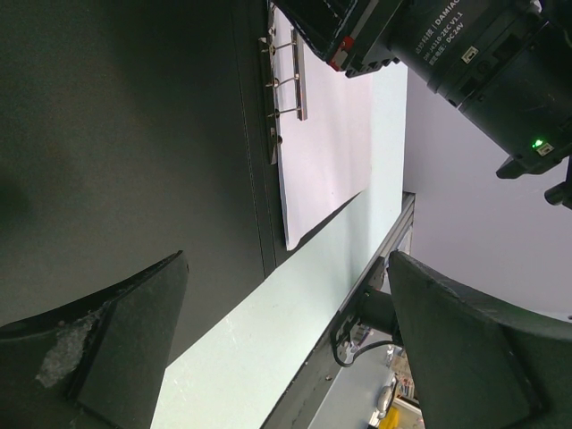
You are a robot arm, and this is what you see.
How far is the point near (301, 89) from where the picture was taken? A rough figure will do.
0.32 m
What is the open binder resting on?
A pale tabletop
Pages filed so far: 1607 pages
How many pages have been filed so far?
So far, 1607 pages have been filed.
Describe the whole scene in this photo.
An open dark ring binder with white paper in it lies on a pale table, seen between two dark gripper fingers. A black robot arm with a small green light reaches in from the upper right. Past the table edge, a cable and some yellow and white items can be seen lower down.
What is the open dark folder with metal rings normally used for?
Holding loose papers together
